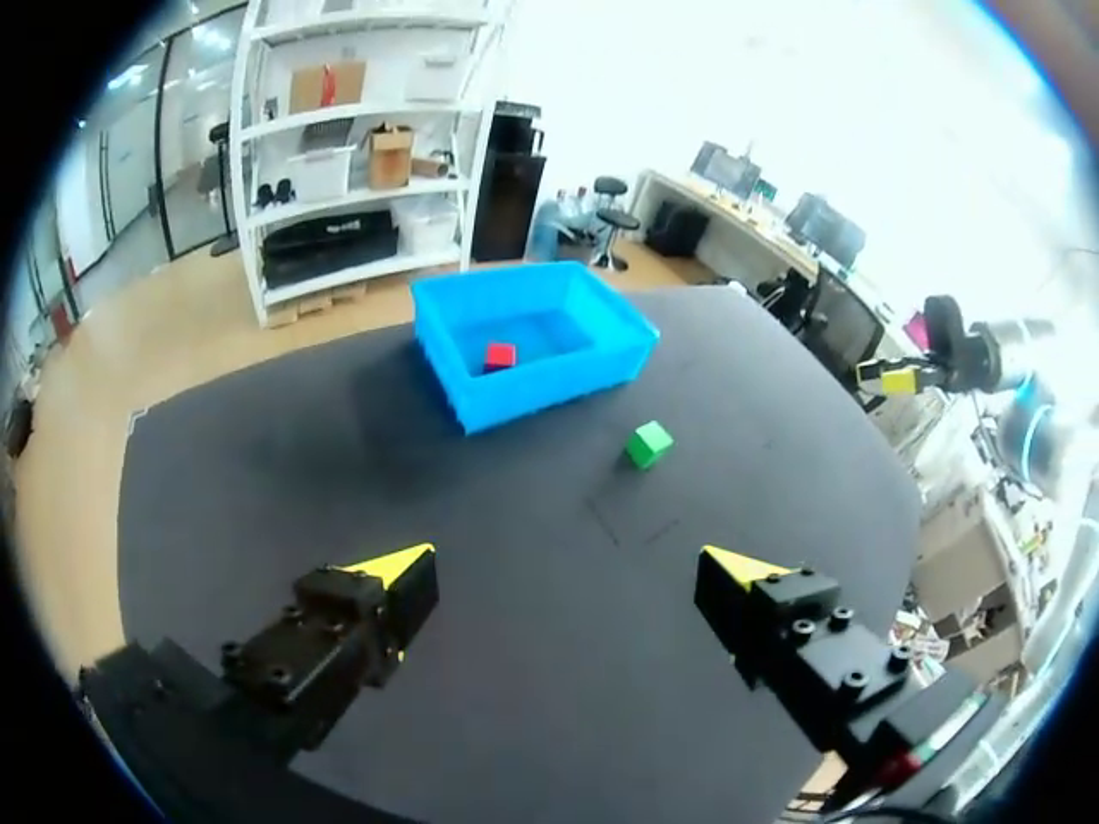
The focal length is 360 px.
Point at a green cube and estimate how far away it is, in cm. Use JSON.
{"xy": [648, 443], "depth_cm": 33.2}
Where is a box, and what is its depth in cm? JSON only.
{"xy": [550, 383], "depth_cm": 33.4}
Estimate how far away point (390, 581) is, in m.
0.079
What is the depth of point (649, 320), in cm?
53.8
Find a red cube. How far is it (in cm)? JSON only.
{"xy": [500, 356], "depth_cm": 34.9}
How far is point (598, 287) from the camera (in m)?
0.426
